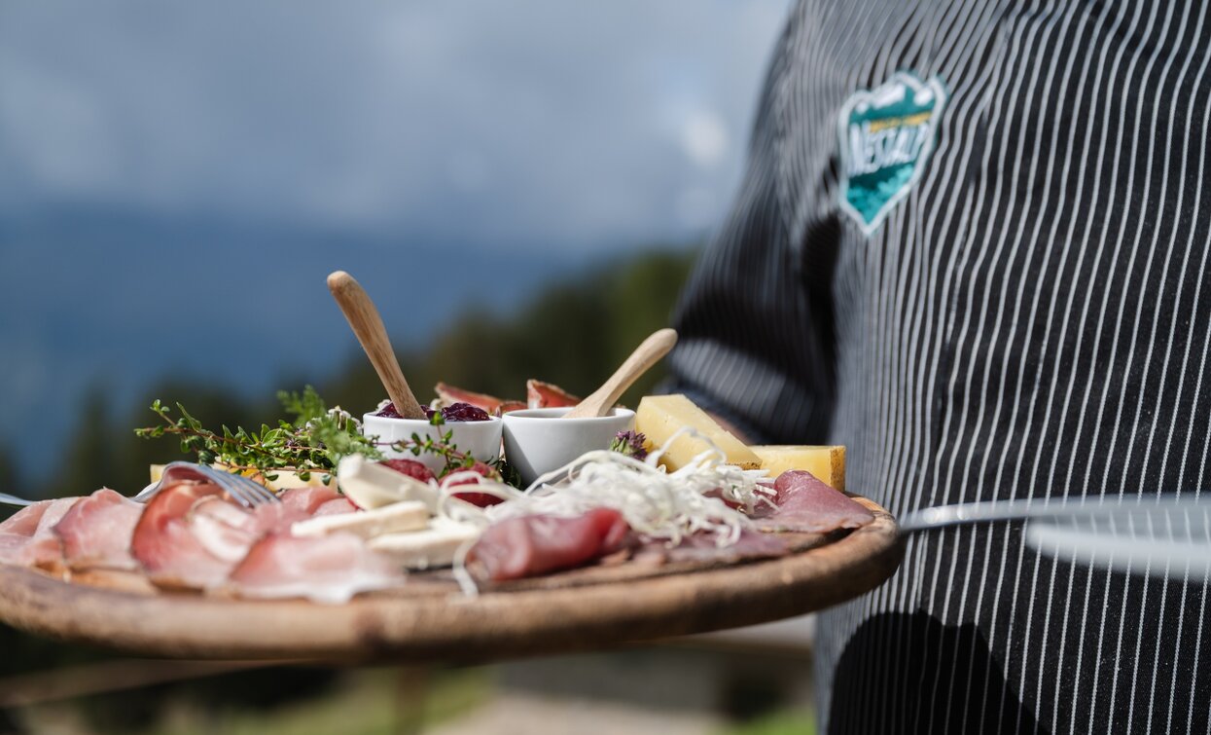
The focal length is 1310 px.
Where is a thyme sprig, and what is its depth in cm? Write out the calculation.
Pixel: (302, 440)
Edge pixels: (134, 429), (516, 473)
Apparent size = sqrt((516 - 134)^2 + (473 - 429)^2) = 385 px
Actual size ≈ 18.8 cm
Distance from the camera = focal length * actual size / apparent size = 1310 * 18.8 / 385 = 64.0 cm
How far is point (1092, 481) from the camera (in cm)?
70.8
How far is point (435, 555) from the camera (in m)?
0.509
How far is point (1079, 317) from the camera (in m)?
0.734
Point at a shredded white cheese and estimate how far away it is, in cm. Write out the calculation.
Pixel: (625, 495)
Edge pixels: (441, 499), (770, 490)
Apparent size = sqrt((770 - 441)^2 + (499 - 490)^2) = 329 px
Actual size ≈ 14.0 cm
Distance from the camera = focal length * actual size / apparent size = 1310 * 14.0 / 329 = 55.7 cm
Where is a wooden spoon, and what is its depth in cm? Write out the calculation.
Pixel: (374, 341)
Edge pixels: (337, 271), (414, 418)
Apparent size = sqrt((414 - 337)^2 + (418 - 271)^2) = 166 px
Actual size ≈ 7.7 cm
Distance from the camera = focal length * actual size / apparent size = 1310 * 7.7 / 166 = 60.8 cm
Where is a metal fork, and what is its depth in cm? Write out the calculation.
Pixel: (214, 477)
Edge pixels: (144, 488), (280, 498)
Apparent size = sqrt((280 - 144)^2 + (498 - 488)^2) = 136 px
Actual size ≈ 5.9 cm
Distance from the camera = focal length * actual size / apparent size = 1310 * 5.9 / 136 = 56.8 cm
